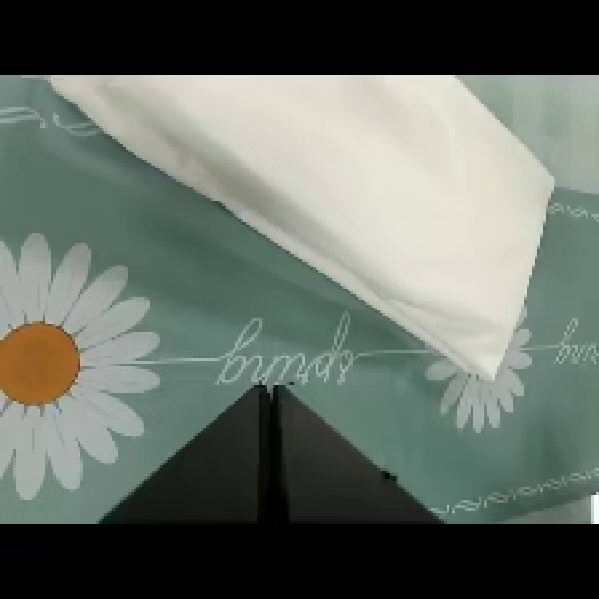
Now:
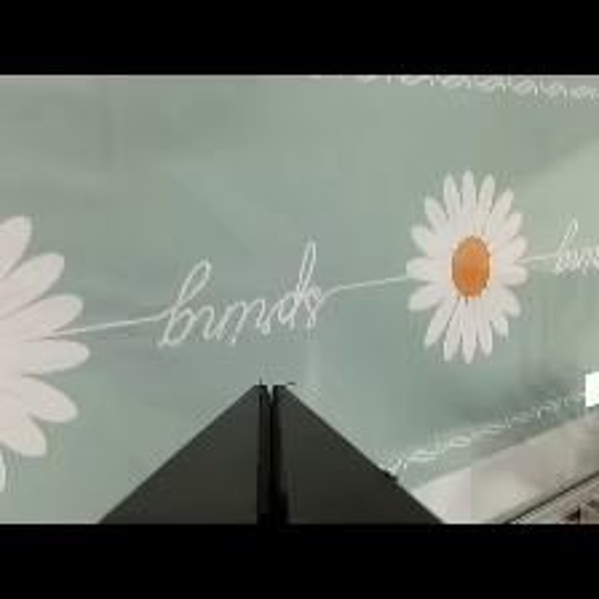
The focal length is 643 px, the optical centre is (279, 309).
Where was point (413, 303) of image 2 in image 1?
[429, 374]
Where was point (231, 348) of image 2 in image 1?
hidden
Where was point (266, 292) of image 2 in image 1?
[306, 349]
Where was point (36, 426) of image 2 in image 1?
[111, 437]
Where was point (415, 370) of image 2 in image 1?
[429, 434]
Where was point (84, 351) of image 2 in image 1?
[156, 380]
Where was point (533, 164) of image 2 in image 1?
[537, 265]
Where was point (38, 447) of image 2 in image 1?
[111, 456]
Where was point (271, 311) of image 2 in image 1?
[309, 365]
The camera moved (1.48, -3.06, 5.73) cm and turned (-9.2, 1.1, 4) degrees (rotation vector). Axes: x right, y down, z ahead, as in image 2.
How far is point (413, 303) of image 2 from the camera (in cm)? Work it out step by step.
Match in image 1: (429, 374)
Lens distortion: small
Corrected for the turn = (429, 374) rotated by (9.2, -1.1, -4) degrees = (416, 260)
Shift in y = 260 - 303 = -43 px
Pixels from centre = 260 - 309 = -49 px
Depth = (focal length × move down - pixels from centre × move ahead) / shift = (643 × (-3.06) - (-49) × 5.73) / (-43) = (-1967.58 - (-280.77)) / (-43) = -1686.81 / (-43) = 39.2 cm
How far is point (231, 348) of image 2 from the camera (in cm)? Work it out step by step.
Match in image 1: hidden, so can't triangulate
Depth ≈ 31.7 cm
